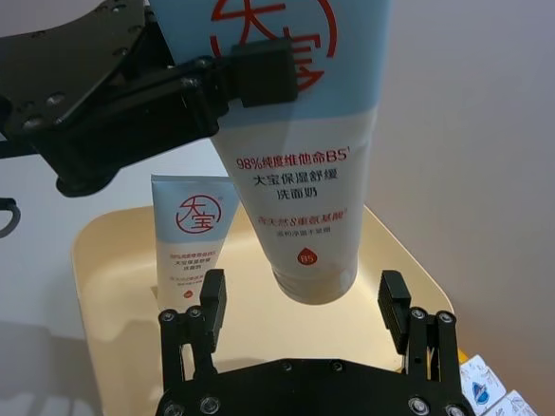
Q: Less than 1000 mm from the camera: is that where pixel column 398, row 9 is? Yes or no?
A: yes
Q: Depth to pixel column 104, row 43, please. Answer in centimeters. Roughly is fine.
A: roughly 12 cm
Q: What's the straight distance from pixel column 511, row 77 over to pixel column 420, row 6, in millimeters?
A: roughly 128 mm
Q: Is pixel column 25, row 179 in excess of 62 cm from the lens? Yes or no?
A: no
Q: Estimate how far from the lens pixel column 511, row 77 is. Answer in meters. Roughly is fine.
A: roughly 0.32 m
